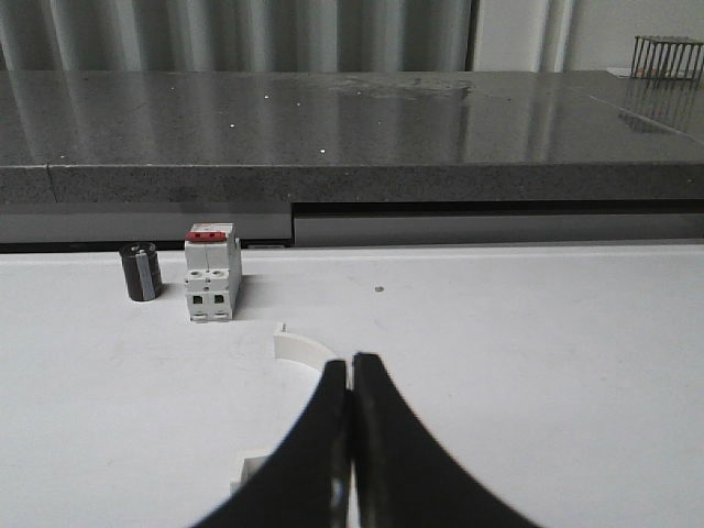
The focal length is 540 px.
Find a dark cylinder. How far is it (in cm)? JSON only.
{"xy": [139, 272], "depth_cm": 46.9}
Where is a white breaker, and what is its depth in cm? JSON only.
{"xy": [210, 276], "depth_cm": 43.6}
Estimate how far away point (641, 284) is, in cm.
51.5
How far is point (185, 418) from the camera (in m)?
0.36
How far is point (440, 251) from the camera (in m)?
0.57
